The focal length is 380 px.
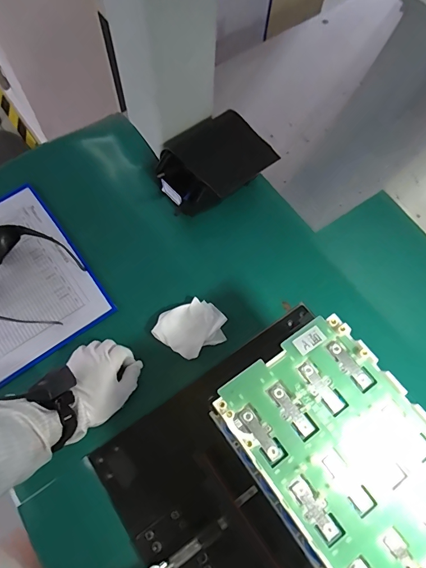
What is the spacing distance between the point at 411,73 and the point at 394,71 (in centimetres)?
4.4

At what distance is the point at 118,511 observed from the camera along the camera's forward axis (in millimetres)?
496

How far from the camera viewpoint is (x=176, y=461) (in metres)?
0.524

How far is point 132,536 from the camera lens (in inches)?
18.83

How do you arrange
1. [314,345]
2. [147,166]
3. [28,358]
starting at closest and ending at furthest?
[314,345] → [28,358] → [147,166]

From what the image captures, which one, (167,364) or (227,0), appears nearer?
(167,364)

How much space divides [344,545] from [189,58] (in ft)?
2.103

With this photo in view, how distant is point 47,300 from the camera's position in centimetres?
61.0

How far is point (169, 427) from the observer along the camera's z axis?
54.5cm

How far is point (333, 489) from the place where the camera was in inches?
14.78

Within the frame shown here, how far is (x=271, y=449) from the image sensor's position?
0.390 m

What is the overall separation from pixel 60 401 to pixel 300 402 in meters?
0.296

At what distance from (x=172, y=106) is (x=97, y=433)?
51.9cm

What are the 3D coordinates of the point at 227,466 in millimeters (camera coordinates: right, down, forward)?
(19, 251, 514)

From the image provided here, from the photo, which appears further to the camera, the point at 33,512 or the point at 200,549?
the point at 33,512

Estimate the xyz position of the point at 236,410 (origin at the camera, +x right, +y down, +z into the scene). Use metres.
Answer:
(0.024, 0.135, 0.402)

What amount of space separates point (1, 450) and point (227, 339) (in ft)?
1.108

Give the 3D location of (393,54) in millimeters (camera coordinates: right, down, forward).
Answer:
(478, -611, 1054)

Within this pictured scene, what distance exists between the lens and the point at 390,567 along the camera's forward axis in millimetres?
354

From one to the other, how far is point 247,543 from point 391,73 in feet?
3.831

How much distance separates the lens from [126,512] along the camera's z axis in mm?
495

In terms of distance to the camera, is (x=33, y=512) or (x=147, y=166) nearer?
(x=33, y=512)

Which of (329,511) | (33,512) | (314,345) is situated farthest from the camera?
(33,512)
